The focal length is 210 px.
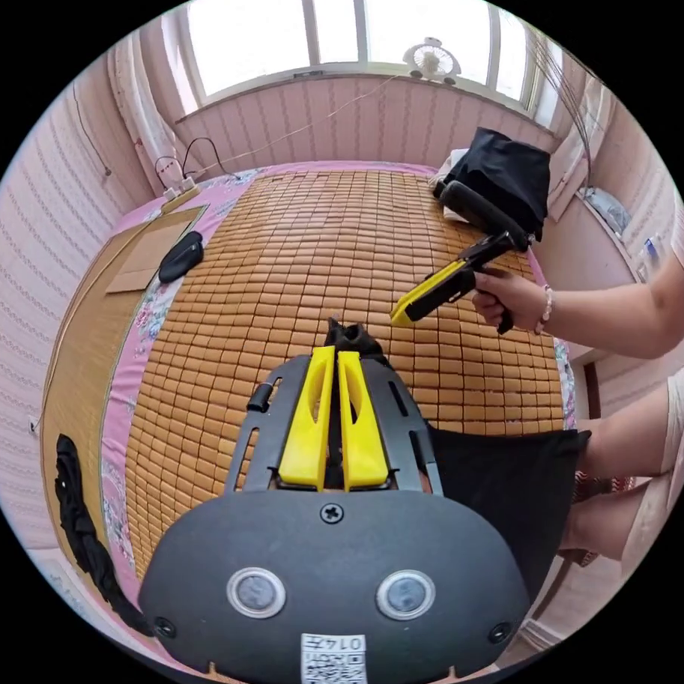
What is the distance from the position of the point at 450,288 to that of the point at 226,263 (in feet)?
1.557

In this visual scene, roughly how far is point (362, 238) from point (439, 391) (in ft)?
1.155

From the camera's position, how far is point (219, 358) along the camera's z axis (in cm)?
34.5

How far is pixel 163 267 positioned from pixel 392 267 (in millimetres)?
616

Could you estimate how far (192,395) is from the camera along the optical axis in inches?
12.54

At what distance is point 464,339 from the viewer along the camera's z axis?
0.330m

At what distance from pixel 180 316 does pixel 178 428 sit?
0.799 feet

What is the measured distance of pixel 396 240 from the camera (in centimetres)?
43.3

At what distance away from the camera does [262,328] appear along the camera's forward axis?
36.3cm

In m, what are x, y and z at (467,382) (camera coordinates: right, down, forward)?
(0.203, 0.064, 0.301)

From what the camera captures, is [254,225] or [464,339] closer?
[464,339]

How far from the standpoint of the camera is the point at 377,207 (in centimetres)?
48.9

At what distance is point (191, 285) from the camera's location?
424mm

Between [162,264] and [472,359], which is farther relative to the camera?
[162,264]

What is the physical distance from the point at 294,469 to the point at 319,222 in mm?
533

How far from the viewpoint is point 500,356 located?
1.030ft

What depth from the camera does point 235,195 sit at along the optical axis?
0.596m

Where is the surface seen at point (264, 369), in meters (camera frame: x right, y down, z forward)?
(-0.129, 0.045, 0.332)

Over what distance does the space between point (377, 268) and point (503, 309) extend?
0.248 metres

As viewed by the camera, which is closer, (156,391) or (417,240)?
(156,391)

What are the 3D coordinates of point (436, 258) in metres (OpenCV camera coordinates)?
(0.201, -0.180, 0.405)
